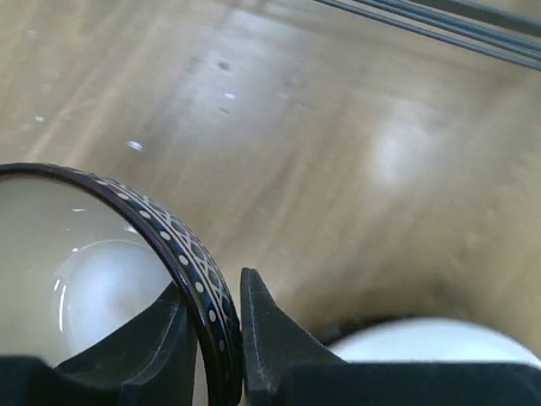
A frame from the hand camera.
From where this photo was taken, how far away is the point at 75,279 in inches? Reply in plain English. Answer: The camera is 6.8 in from the point at 75,279.
From where this photo was taken, how far away is the point at 243,312 in inches? Reply in plain English. Answer: The camera is 4.0 in from the point at 243,312.
From where this photo was taken, how far away is the point at 184,354 in inches? Reply in plain English. Answer: The camera is 3.7 in from the point at 184,354.
From where this photo was taken, how far away is the point at 350,342 in inches? Reply in plain English. Answer: The camera is 10.1 in from the point at 350,342.
From where this photo was taken, how far away is the point at 8,394 in inches? Reply in plain English. Answer: The camera is 1.2 in from the point at 8,394.
From where this photo was taken, how far away is the point at 492,101 in inches? Reply in plain English. Answer: The camera is 12.6 in from the point at 492,101.
what is distance of the point at 11,113 to the camera
Report lengths in inches. Reply in plain English. Answer: About 10.3 in.
